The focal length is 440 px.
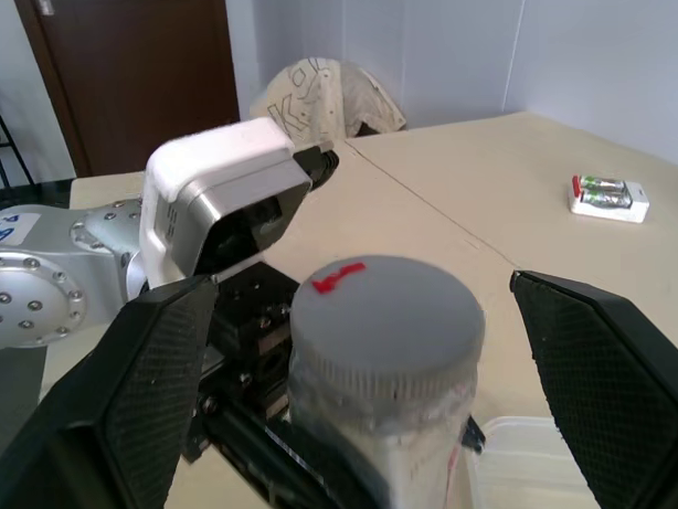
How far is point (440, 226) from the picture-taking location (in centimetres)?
46.8

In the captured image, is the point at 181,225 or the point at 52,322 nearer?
the point at 181,225

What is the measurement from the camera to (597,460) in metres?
0.07

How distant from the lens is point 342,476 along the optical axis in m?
0.10

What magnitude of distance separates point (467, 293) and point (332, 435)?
45 mm

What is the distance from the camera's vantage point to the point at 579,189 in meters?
0.49

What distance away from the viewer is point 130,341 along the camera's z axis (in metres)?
0.07

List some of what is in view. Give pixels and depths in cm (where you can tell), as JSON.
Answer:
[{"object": "box", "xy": [526, 468]}, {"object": "lid", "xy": [387, 313], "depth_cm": 9.7}]

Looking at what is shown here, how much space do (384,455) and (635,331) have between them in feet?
0.18

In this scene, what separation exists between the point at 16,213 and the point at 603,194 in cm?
52.7

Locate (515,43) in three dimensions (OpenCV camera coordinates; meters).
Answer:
(0.314, -0.378, 0.781)

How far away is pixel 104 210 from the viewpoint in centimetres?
19.9

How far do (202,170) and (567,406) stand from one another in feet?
0.32

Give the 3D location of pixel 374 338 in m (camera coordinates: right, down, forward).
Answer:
(0.007, 0.017, 0.090)

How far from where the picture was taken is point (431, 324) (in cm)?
9.4

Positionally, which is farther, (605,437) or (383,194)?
(383,194)

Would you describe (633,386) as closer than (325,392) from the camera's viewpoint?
Yes

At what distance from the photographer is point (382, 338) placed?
0.09m
